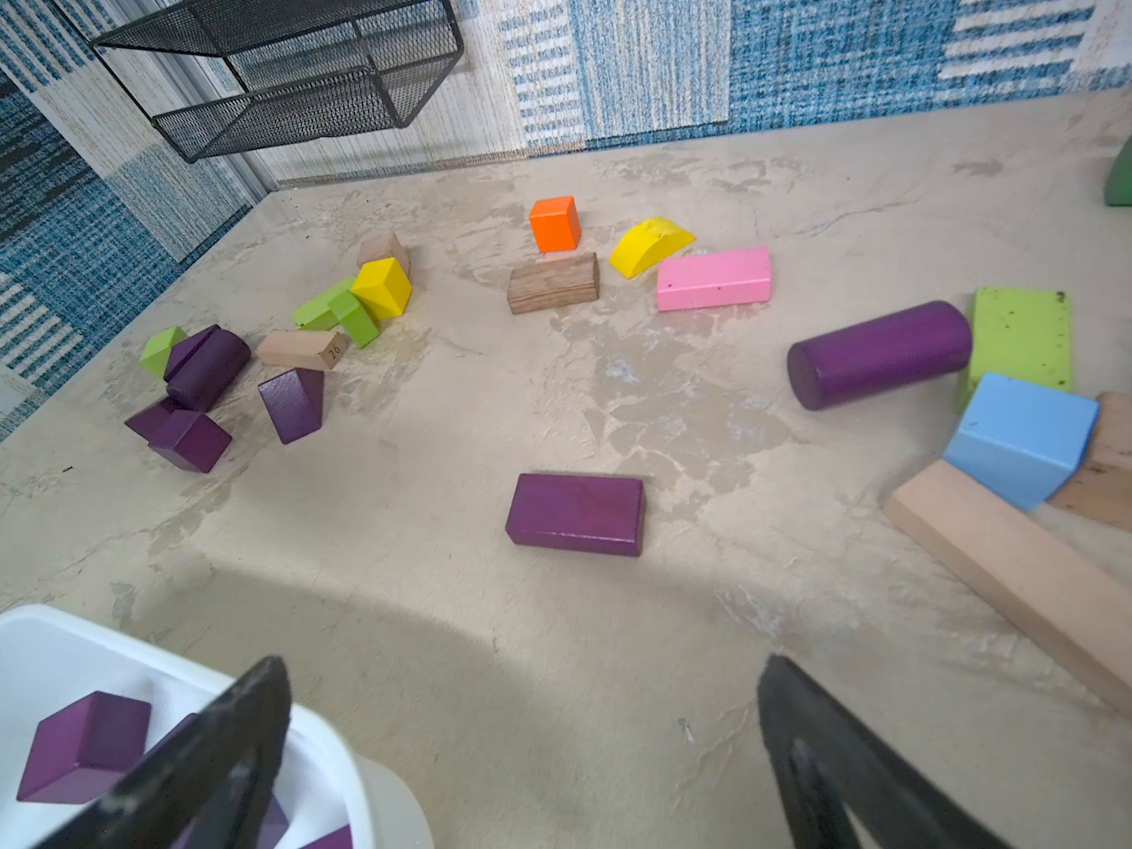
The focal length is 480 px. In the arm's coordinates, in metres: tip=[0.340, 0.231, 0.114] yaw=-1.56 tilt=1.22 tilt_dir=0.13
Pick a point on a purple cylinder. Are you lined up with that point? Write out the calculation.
Purple cylinder: at (879, 354)
Going straight down, the gripper lands at: (614, 777)
Offset right in the picture ≈ 0.131 m
Offset up in the picture ≈ 0.128 m
Picture right, in the arm's axes = (cos(yaw), sin(yaw)) = (cos(-1.56), sin(-1.56)) = (0.011, -1.000)
Picture up, in the arm's axes = (-sin(yaw), cos(yaw)) = (1.000, 0.011)
Move = offset right × picture right + offset up × picture up = 0.131 × (0.011, -1.000) + 0.128 × (1.000, 0.011) = (0.129, -0.130) m
Target = tip + move = (0.340, 0.231) + (0.129, -0.130) = (0.469, 0.101) m
Length of the move = √(0.129² + (-0.130)²) = 0.183 m
Lined up (within 0.02 m)? 0.183 ≥ 0.02, so no
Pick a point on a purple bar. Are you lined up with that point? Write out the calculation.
Purple bar: at (574, 513)
Going straight down, the gripper lands at: (614, 777)
Offset right in the picture ≈ -0.004 m
Offset up in the picture ≈ 0.087 m
Picture right, in the arm's axes = (cos(yaw), sin(yaw)) = (cos(-1.56), sin(-1.56)) = (0.011, -1.000)
Picture up, in the arm's axes = (-sin(yaw), cos(yaw)) = (1.000, 0.011)
Move = offset right × picture right + offset up × picture up = -0.004 × (0.011, -1.000) + 0.087 × (1.000, 0.011) = (0.087, 0.005) m
Target = tip + move = (0.340, 0.231) + (0.087, 0.005) = (0.427, 0.236) m
Length of the move = √(0.087² + 0.005²) = 0.087 m
Lined up (within 0.02 m)? 0.087 ≥ 0.02, so no
